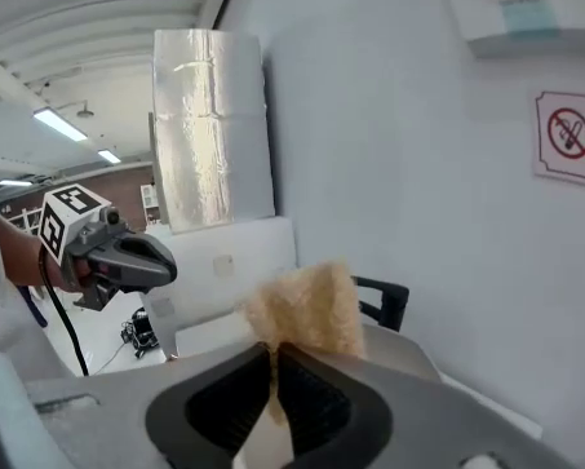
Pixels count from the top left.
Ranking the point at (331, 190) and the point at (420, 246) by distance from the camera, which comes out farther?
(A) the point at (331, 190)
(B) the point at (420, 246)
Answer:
A
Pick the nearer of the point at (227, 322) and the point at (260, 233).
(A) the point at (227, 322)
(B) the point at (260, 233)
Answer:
A
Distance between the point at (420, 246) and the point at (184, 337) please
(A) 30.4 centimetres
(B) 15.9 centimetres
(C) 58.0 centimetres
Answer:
C
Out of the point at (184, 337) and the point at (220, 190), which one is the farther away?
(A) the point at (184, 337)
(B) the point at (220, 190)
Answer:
B
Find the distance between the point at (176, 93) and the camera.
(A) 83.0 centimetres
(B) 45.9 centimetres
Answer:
B
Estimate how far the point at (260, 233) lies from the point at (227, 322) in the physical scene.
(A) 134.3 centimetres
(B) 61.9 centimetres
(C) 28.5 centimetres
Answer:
C
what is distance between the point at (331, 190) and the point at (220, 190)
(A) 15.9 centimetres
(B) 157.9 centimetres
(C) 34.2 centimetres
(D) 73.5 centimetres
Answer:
C
